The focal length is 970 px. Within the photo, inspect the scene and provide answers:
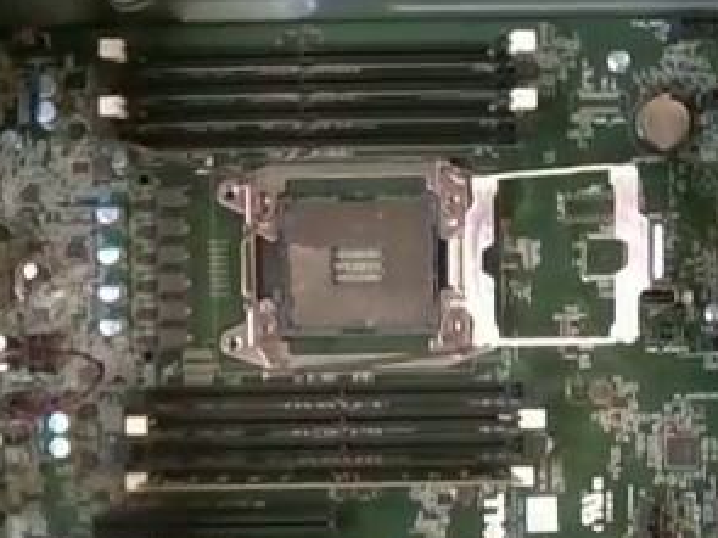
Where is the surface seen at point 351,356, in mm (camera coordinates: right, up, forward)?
(-3, -33, 359)

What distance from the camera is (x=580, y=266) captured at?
1.206ft

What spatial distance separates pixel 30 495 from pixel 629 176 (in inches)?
9.64

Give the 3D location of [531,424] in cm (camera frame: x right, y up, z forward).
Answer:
(6.2, -5.6, 34.4)

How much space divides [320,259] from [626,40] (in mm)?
140

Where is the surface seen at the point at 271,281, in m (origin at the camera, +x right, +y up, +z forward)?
(-0.033, -0.005, 0.360)

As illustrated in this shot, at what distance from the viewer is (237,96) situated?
36.5 centimetres

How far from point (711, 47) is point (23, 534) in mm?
317

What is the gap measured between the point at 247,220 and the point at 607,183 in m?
0.135

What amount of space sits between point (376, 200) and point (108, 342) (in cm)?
11.3

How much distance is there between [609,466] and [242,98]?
7.67 inches

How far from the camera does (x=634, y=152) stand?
37.1cm

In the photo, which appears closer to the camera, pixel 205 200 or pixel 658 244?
pixel 658 244

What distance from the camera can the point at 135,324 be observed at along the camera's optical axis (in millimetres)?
356

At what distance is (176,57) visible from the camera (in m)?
0.363

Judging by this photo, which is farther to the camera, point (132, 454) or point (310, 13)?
point (310, 13)

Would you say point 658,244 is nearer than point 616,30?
Yes

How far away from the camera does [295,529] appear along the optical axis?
0.348m

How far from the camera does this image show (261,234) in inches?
14.22

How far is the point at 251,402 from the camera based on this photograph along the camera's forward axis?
0.354m

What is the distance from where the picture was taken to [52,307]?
0.354 meters
